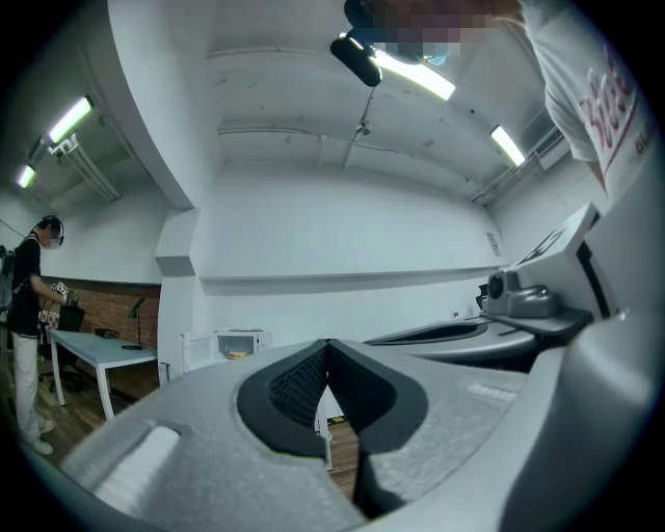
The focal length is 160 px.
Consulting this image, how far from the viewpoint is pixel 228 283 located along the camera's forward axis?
1378 millimetres

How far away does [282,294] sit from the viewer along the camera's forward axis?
4.781ft

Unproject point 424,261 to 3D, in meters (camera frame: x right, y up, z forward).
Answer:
(1.147, 0.042, 1.772)

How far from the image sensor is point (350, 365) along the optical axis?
8.4 centimetres

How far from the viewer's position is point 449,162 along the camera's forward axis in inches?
82.08

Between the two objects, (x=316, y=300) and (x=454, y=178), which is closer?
(x=316, y=300)

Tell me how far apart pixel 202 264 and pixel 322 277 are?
1189 millimetres

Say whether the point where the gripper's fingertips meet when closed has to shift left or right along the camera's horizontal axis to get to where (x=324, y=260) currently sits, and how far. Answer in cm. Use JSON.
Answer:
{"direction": "left", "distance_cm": 7.3}

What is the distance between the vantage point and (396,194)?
2.079m

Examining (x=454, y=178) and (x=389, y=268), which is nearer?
(x=389, y=268)

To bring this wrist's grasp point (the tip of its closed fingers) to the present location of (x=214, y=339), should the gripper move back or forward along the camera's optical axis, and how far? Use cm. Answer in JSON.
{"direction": "forward", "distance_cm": 77.6}

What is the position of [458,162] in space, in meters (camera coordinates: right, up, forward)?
(2.281, 1.836, 2.053)

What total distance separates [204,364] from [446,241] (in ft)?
9.727

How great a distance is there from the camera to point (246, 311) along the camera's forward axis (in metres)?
1.335

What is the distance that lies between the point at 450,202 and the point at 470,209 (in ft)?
2.353

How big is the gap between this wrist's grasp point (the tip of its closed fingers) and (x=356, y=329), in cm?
152.1

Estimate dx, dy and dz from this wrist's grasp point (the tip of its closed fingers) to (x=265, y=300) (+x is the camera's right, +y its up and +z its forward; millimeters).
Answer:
(-634, -290, 1295)

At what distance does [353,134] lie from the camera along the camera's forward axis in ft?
5.491

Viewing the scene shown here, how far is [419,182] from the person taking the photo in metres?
2.372

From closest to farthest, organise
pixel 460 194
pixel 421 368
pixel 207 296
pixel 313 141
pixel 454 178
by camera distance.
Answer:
1. pixel 421 368
2. pixel 207 296
3. pixel 313 141
4. pixel 454 178
5. pixel 460 194

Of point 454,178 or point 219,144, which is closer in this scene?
point 219,144

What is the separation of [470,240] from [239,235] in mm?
3418

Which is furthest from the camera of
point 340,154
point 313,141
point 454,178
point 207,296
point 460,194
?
point 460,194

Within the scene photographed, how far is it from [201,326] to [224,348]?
34.8 cm

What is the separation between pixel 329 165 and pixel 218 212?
61.43 inches

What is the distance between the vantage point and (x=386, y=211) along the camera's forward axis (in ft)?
6.270

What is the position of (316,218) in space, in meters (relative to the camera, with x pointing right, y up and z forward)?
(-0.163, 0.497, 1.644)
